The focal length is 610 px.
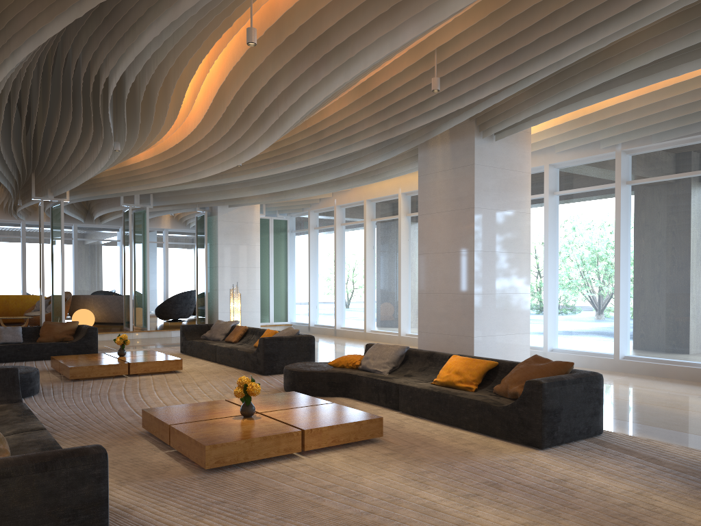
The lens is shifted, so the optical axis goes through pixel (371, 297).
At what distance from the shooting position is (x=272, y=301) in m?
18.0

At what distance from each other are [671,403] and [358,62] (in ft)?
17.1

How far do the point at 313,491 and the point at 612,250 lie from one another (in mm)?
7614

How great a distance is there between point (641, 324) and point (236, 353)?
21.2 ft

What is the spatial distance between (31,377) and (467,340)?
5.76 metres

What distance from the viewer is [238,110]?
859cm

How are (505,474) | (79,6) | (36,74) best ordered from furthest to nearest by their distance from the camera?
(36,74)
(79,6)
(505,474)

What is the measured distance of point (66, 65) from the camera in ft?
32.7

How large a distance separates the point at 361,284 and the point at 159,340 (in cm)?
526

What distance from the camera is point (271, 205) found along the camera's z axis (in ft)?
58.5

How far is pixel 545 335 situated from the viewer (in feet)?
35.3

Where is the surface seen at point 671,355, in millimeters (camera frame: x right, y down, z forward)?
(4533, 861, 9162)

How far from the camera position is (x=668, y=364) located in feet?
29.5

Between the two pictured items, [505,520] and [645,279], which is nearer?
[505,520]

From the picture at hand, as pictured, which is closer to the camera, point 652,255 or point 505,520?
point 505,520

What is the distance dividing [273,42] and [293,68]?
49 centimetres

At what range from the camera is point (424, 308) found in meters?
9.67

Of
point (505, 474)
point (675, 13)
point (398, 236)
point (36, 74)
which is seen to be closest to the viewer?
point (505, 474)

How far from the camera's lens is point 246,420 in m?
5.18

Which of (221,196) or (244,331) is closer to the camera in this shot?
(244,331)

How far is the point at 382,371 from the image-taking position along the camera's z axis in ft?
23.9

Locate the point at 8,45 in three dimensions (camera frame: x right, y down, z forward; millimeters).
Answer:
(-3487, -2425, 5832)

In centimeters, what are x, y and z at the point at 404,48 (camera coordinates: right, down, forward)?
(34, -260, 632)
